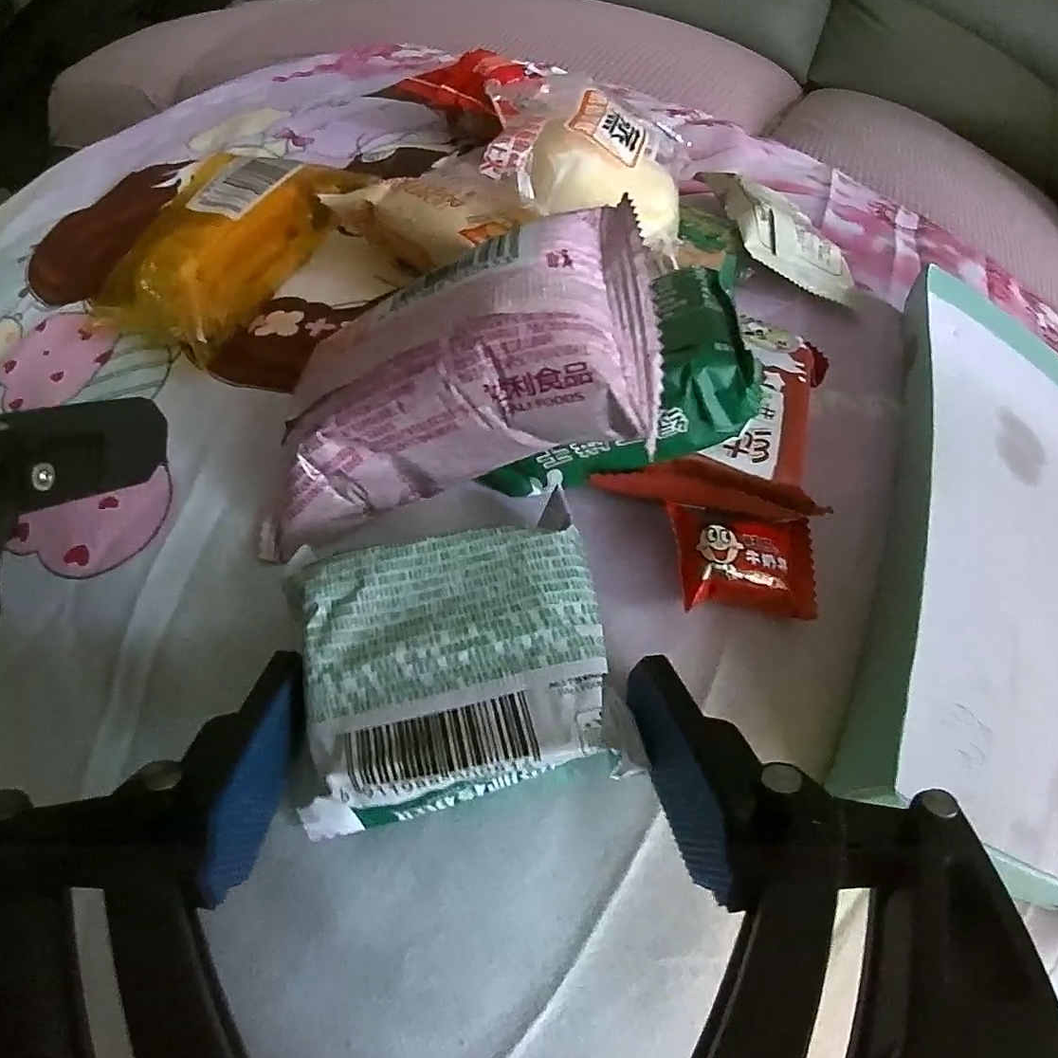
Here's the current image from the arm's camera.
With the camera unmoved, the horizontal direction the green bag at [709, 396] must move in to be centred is left.
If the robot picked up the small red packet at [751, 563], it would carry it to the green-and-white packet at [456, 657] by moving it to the left in the frame.
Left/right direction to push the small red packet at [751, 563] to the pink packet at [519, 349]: left.
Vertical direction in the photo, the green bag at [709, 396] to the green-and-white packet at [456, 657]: down.
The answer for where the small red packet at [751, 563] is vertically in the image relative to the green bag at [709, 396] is down.
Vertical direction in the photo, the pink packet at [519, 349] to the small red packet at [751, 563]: down.
